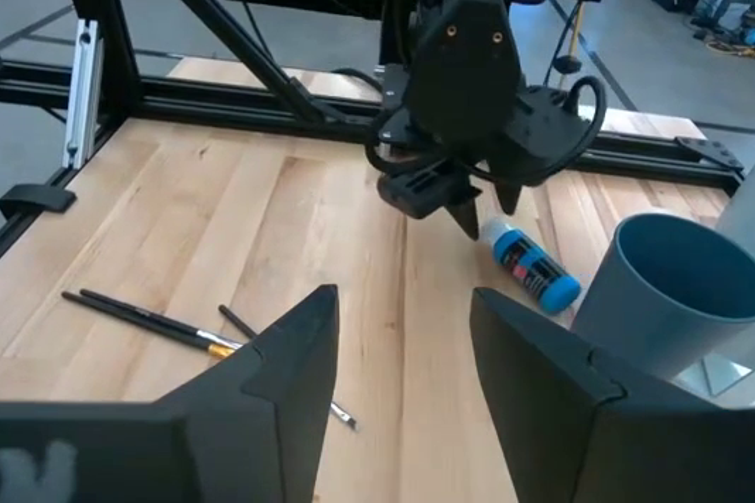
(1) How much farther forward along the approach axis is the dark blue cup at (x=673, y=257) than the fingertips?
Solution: 16.9 centimeters along the approach axis.
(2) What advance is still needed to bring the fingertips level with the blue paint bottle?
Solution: Close to 23.0 centimeters.
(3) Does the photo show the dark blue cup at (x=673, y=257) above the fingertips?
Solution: Yes.
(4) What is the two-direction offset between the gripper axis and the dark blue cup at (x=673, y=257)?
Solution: The gripper should go 17.9 centimeters to the right and 4.8 centimeters down.
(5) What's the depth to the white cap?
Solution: 43.4 centimeters or so.
